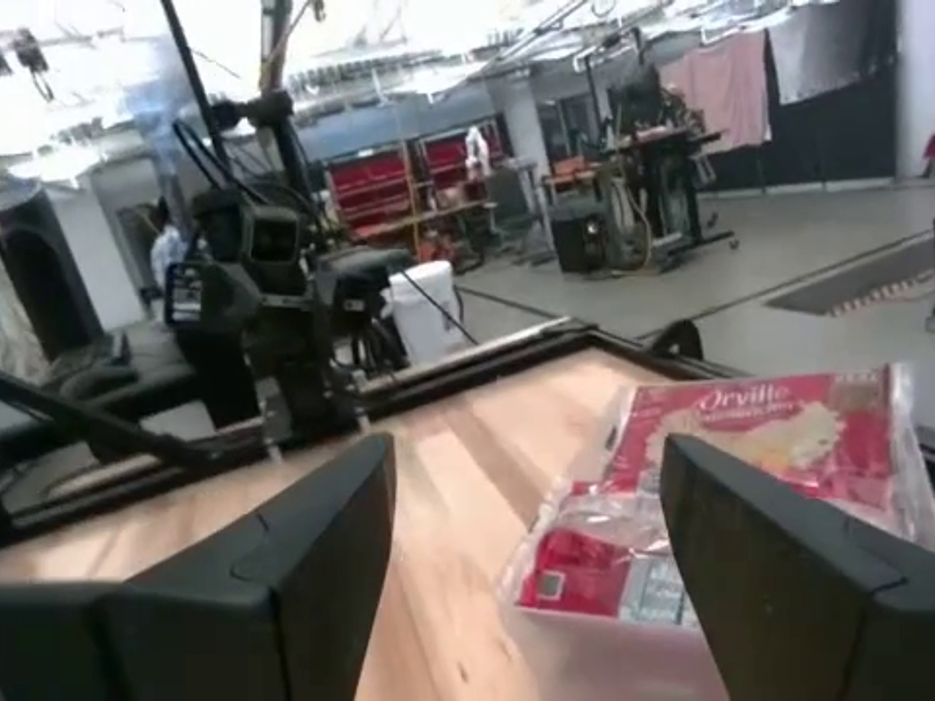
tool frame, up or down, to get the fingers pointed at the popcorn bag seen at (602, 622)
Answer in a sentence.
It's down in the gripper's frame.
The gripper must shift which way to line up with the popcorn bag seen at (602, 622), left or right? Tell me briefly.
Hmm, right.
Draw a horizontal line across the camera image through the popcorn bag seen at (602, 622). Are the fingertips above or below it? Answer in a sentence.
In the camera image, the fingertips are above the popcorn bag seen at (602, 622).
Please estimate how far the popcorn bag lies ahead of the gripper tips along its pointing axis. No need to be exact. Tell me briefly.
Around 12 centimetres forward.
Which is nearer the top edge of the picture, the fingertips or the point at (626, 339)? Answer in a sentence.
The point at (626, 339) is nearer the top of the picture than the fingertips.
